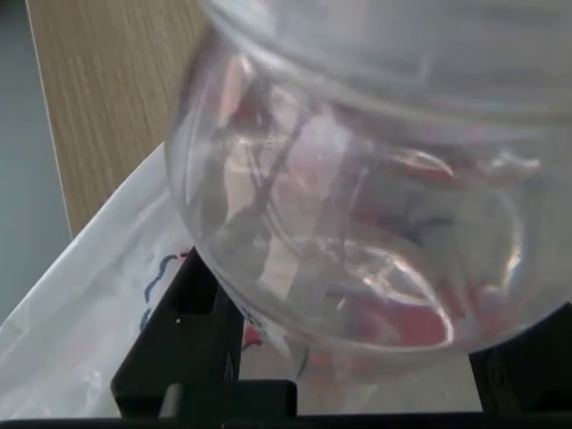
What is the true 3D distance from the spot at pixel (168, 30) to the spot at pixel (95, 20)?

Measured in 3D, the distance from the spot at pixel (168, 30) to the spot at pixel (95, 20) is 5.1 cm.

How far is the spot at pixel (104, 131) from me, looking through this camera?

The spot at pixel (104, 131) appears at a camera distance of 23.6 cm.

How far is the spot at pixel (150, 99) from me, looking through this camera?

The z-distance from the camera to the spot at pixel (150, 99) is 24.2 cm.

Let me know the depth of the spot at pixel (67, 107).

The spot at pixel (67, 107) has a depth from the camera of 24.3 cm.

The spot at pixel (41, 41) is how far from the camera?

The distance from the camera to the spot at pixel (41, 41) is 26.2 cm.

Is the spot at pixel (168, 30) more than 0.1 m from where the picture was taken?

yes

